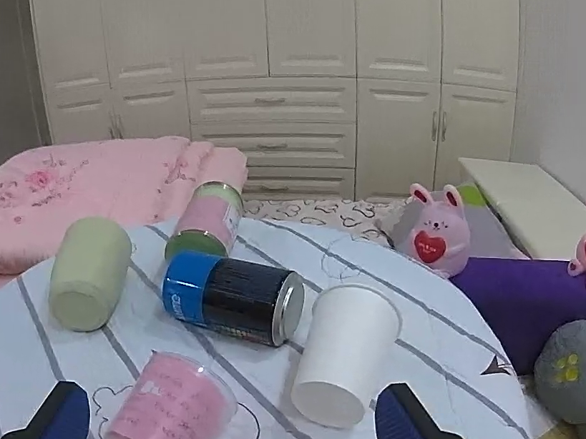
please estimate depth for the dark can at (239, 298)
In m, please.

~0.352 metres

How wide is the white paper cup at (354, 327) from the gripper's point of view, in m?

~0.054 metres

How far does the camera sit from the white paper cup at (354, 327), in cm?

~29.1 centimetres

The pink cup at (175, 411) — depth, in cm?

~25.0 centimetres

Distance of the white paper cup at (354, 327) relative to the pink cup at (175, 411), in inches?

~5.2 inches

